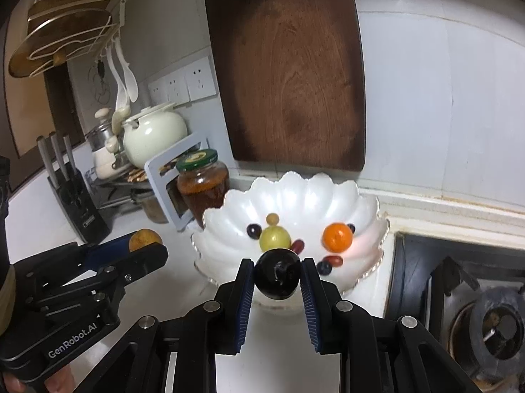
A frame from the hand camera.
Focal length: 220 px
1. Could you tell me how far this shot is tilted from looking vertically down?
59°
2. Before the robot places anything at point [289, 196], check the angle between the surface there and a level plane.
50°
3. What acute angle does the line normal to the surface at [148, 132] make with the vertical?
79°
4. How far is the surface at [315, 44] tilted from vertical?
1°
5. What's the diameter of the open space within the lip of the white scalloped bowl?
26.6 centimetres
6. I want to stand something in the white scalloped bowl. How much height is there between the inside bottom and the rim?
6.1 centimetres
